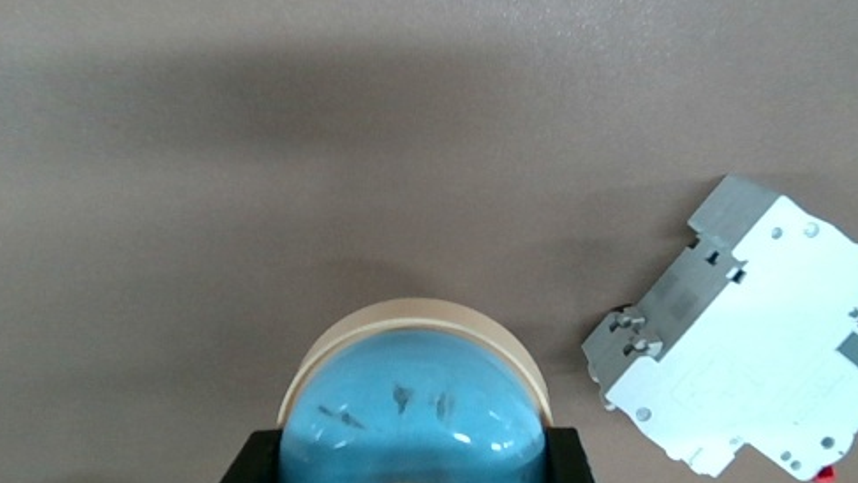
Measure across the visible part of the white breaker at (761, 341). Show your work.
Real span ≈ 7.7 cm
Endpoints: (668, 453), (849, 237)
Span in the image = √((849 - 668)² + (453 - 237)²) = 282 px
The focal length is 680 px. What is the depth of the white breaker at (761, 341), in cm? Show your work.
Distance from the camera = focal length × real span / span in the image = 680 × 7.7 / 282 = 18.6 cm
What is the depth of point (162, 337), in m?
0.22
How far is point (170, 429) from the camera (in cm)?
22.5
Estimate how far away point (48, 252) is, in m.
0.21
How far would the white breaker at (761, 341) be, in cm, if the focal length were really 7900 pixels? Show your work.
Distance from the camera = focal length × real span / span in the image = 7900 × 7.7 / 282 = 215.7 cm
